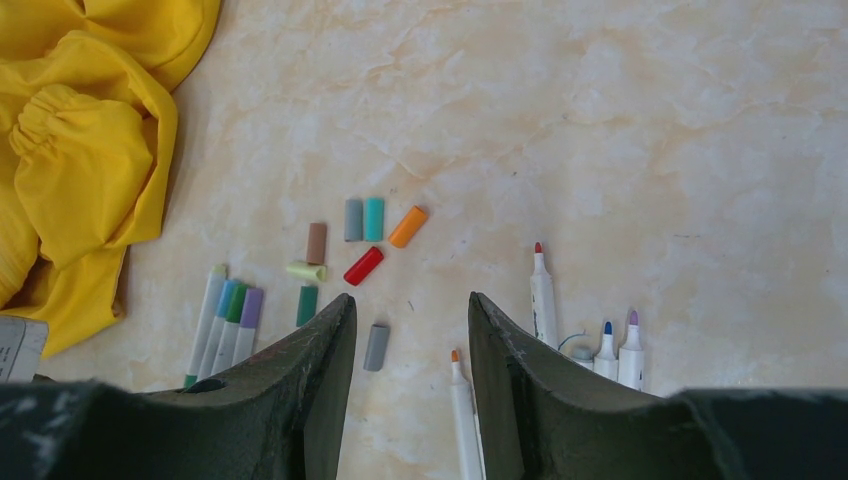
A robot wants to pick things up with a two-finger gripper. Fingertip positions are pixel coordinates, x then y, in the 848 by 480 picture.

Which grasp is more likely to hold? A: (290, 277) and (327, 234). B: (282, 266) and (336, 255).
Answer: B

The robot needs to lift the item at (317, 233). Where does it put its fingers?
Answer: [[284, 254], [334, 251]]

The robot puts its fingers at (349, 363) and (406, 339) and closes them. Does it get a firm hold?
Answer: No

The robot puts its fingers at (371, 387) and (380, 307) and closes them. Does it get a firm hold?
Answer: Yes

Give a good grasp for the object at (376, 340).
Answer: [[369, 393], [387, 301]]

